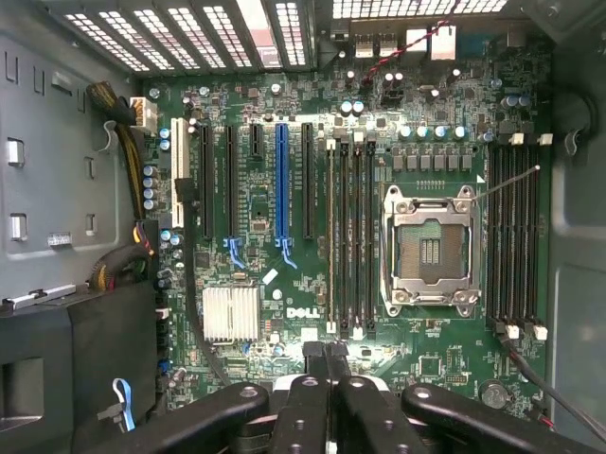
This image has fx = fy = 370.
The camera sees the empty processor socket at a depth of 0.291 metres.
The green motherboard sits 0.301 metres from the camera.
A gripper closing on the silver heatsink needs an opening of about 0.044 metres.
